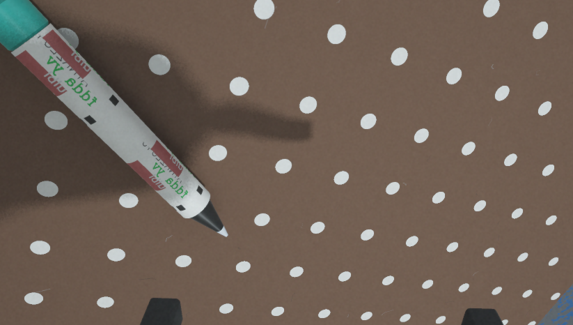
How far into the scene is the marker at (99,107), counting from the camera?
approximately 16.3 cm
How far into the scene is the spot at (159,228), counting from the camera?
approximately 22.0 cm
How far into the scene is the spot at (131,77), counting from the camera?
approximately 17.7 cm
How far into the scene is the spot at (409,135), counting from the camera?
approximately 23.1 cm
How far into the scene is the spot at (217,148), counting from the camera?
approximately 20.5 cm
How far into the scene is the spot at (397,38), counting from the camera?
approximately 19.9 cm
